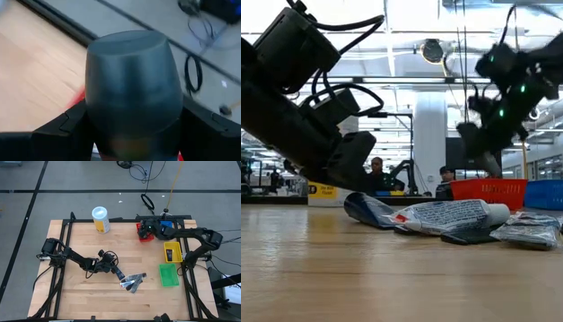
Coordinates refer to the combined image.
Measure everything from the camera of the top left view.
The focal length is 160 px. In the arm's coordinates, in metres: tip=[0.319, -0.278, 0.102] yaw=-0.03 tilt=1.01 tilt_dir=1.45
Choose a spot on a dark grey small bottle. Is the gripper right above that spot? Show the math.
Dark grey small bottle: pixel (129, 80)
Spot straight below the gripper: (131, 99)
Gap right in the image: about -0.012 m
Gap up in the image: about -0.014 m (as if seen from straight overhead; perspective puts the point's pixel above the landing spot)
Image right, in the arm's axes = (cos(yaw), sin(yaw)) = (cos(-0.03), sin(-0.03)) = (1.000, -0.030)
Image up, in the arm's axes = (-sin(yaw), cos(yaw)) = (0.030, 1.000)
Move = gap right * image right + gap up * image up = -0.012 * (1.000, -0.030) + (-0.014) * (0.030, 1.000) = (-0.012, -0.014) m
New position = tip + move = (0.319, -0.278) + (-0.012, -0.014) = (0.307, -0.292) m
Length of the move = sqrt((-0.012)^2 + (-0.014)^2) = 0.018 m
Lined up (within 0.02 m)? 0.018 < 0.02, so yes
